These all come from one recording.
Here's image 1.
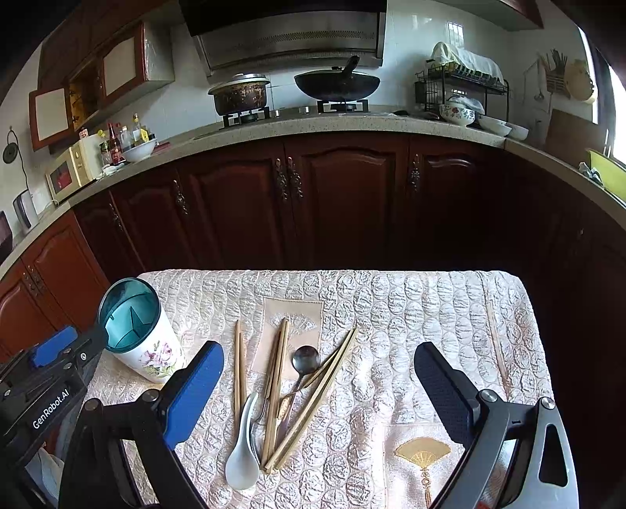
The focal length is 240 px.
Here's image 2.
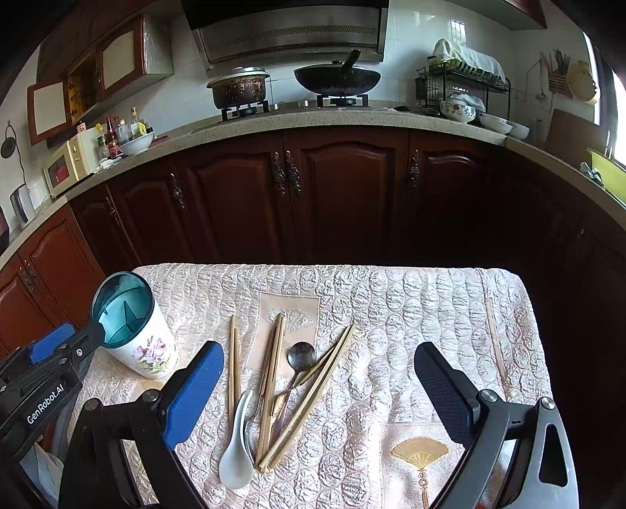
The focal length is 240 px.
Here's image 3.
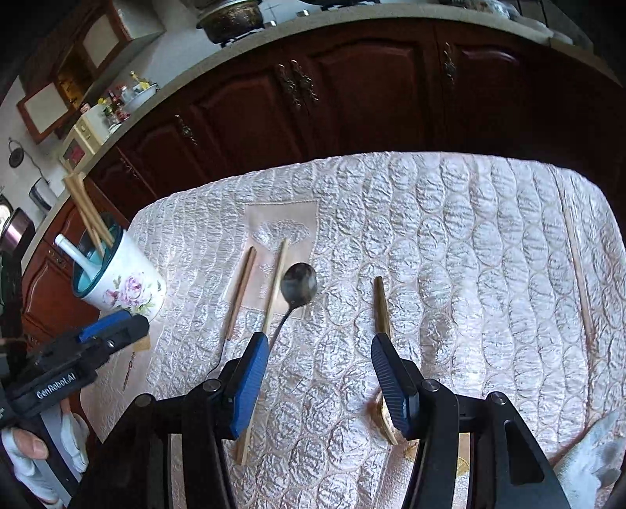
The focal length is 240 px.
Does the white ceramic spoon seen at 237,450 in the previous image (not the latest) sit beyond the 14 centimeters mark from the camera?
Yes
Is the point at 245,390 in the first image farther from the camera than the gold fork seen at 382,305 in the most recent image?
Yes
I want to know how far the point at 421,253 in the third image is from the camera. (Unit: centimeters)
21.2 centimeters
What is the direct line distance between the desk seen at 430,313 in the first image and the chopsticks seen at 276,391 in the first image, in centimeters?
26.2 centimeters
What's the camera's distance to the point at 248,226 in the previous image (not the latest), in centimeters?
86.6 centimeters
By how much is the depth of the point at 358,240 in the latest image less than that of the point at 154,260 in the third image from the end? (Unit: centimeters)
73.2 centimeters
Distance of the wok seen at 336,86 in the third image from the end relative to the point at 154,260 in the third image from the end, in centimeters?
108.2 centimeters
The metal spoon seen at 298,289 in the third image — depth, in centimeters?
22.7 centimeters
